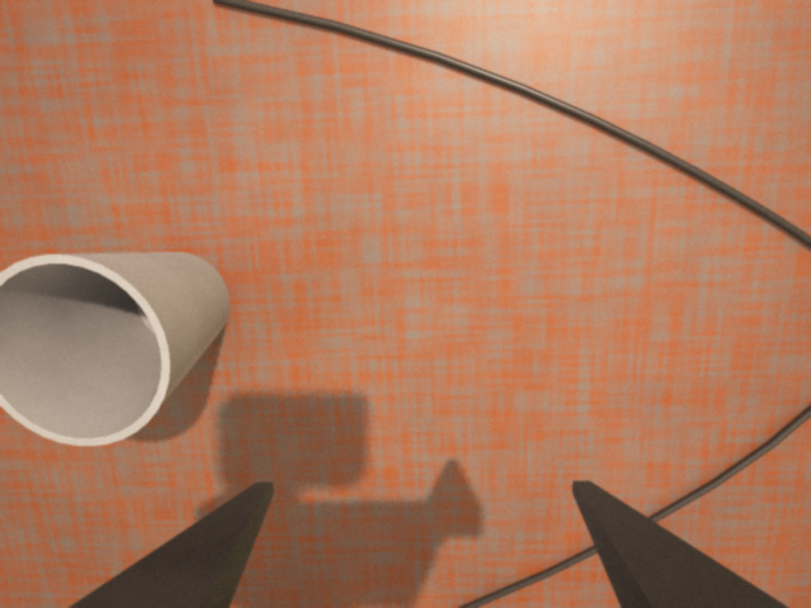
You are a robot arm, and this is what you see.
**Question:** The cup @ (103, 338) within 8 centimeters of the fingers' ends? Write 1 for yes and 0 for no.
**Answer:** 0

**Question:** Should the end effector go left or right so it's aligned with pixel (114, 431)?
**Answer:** left

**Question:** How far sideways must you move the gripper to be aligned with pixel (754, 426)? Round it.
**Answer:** 17 centimeters right

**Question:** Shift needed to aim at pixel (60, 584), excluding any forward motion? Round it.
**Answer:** 21 centimeters left, 15 centimeters down

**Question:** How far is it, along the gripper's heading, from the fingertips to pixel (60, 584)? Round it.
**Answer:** 13 centimeters

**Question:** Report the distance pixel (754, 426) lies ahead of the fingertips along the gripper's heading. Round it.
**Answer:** 12 centimeters

